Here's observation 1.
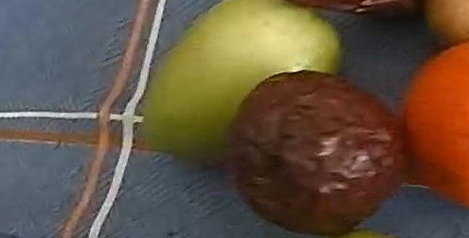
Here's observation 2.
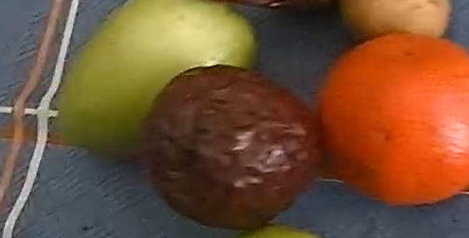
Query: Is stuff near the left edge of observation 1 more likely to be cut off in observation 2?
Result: yes
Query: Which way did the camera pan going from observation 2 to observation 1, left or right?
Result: left
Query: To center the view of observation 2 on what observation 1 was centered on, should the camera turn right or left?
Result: left
